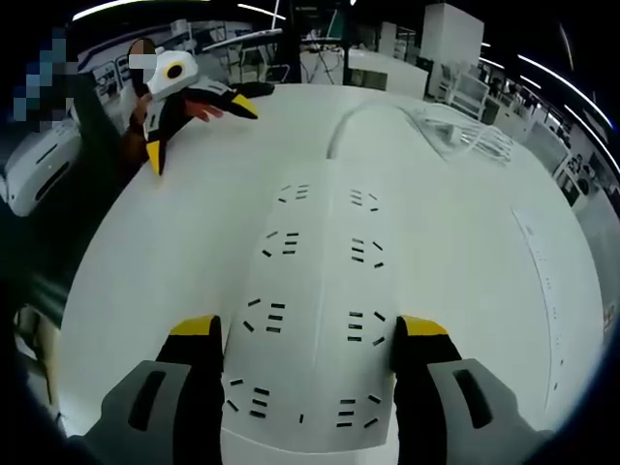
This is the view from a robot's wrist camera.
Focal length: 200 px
(1) For the spot at (x=312, y=335) and the spot at (x=309, y=82), whose distance to the camera is larger? Answer in JSON.
Solution: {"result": "spot at (x=309, y=82)"}
(2) distance from camera to the spot at (x=392, y=380), in cm? Answer in JSON.
Solution: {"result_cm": 7.7}
(3) Compute the depth of the spot at (x=305, y=256) in camera coordinates. Use cm. Answer in JSON.
Solution: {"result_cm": 11.3}
(4) Distance of the spot at (x=316, y=347) from the lens, in cm? Answer in JSON.
Solution: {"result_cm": 8.5}
(5) Estimate the camera's range to the spot at (x=184, y=260). Use cm. Answer in JSON.
Solution: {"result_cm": 15.0}
(6) Along the viewing direction, how far away is the spot at (x=241, y=329), in cm? Answer in JSON.
Solution: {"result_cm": 9.2}
